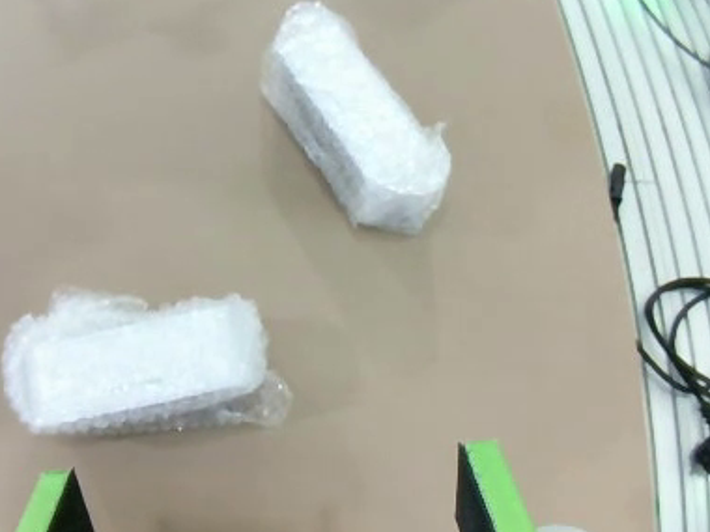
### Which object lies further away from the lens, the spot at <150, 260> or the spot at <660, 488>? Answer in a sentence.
Of the spot at <150, 260> and the spot at <660, 488>, the one farther from the camera is the spot at <660, 488>.

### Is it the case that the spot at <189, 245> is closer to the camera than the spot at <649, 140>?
yes

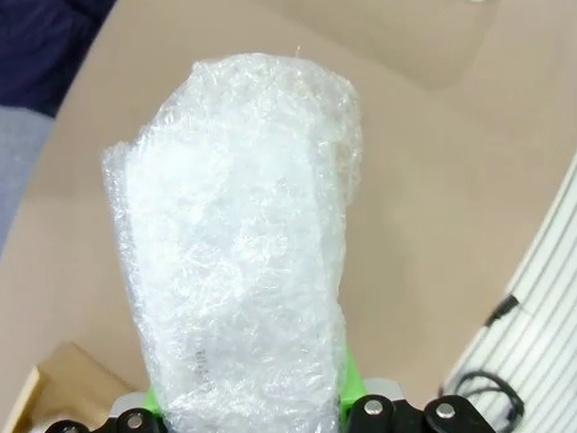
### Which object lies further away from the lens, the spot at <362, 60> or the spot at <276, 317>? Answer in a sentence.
Of the spot at <362, 60> and the spot at <276, 317>, the one farther from the camera is the spot at <362, 60>.

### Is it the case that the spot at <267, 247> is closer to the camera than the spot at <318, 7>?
yes

